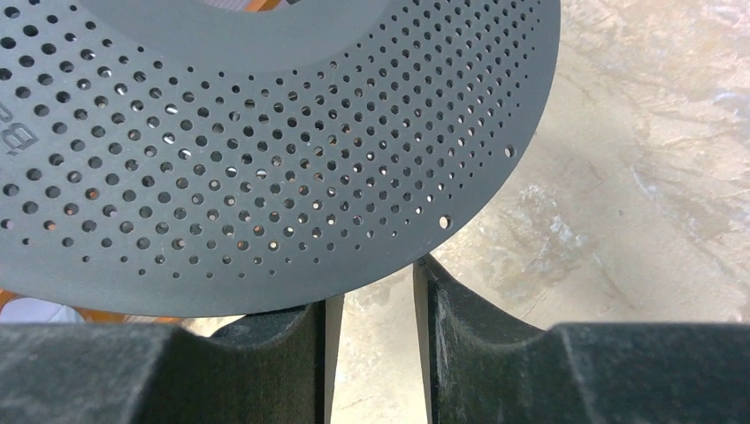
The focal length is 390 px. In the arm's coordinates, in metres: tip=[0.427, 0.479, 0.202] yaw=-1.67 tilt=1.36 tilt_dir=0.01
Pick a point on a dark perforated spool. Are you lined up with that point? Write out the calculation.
Dark perforated spool: at (246, 171)
Going straight down, the gripper lands at: (377, 257)
Offset right in the image: about 0.003 m
Offset up in the image: about -0.002 m
Image right, in the arm's axes = (cos(yaw), sin(yaw)) = (cos(-1.67), sin(-1.67)) = (-0.099, -0.995)
Image up, in the arm's axes = (-sin(yaw), cos(yaw)) = (0.995, -0.099)
Move = offset right * image right + offset up * image up = 0.003 * (-0.099, -0.995) + (-0.002) * (0.995, -0.099) = (-0.002, -0.003) m
Goal = tip + move = (0.427, 0.479) + (-0.002, -0.003) = (0.425, 0.476) m
Distance to move = sqrt((-0.002)^2 + (-0.003)^2) = 0.004 m
Lined up (within 0.02 m)? 0.004 < 0.02, so yes
